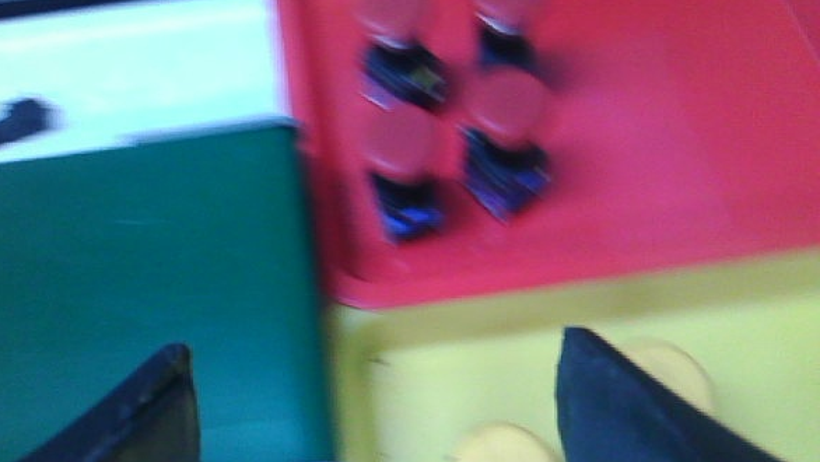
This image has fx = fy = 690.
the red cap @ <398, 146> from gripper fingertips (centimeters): 19.6
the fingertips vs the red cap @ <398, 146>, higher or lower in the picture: lower
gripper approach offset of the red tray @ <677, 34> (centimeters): 33.1
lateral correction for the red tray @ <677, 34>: right
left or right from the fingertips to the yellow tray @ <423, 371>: right
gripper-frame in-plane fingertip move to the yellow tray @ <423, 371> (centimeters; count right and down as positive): [2.3, 12.5]
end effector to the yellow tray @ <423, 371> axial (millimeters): 188
